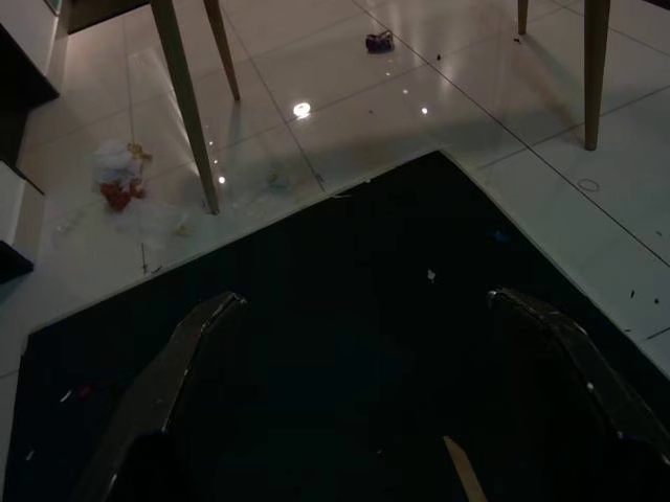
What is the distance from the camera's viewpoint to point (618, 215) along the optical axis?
3.014 feet

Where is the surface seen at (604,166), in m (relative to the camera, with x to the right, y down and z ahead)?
(0.616, -0.195, 0.994)

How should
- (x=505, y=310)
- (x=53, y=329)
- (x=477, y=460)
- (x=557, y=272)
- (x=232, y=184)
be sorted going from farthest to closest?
(x=232, y=184), (x=53, y=329), (x=557, y=272), (x=477, y=460), (x=505, y=310)

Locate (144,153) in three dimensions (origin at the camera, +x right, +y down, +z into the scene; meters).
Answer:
(-0.650, -0.323, 1.416)

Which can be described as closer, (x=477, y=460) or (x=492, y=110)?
(x=477, y=460)

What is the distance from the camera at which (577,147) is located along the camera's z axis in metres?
1.05

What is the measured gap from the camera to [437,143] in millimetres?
1167

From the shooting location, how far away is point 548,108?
1.16m

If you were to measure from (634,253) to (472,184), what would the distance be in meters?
0.37

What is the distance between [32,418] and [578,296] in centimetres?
117.3

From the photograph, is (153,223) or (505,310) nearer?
(505,310)

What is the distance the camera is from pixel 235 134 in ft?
4.52

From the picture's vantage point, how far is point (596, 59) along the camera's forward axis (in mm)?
921

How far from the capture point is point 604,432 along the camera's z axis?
0.219 ft

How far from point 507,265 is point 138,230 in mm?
970

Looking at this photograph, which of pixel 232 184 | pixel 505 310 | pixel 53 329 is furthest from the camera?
pixel 232 184

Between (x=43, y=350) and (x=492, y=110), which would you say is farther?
(x=492, y=110)

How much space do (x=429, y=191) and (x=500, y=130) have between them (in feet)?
0.93

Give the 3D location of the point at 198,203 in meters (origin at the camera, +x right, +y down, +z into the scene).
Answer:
(-0.405, -0.133, 1.218)

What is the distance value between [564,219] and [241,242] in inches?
30.12

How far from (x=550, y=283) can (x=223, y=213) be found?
824 mm

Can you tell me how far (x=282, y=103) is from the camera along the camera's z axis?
142.9 centimetres

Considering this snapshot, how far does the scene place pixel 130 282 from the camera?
3.567ft
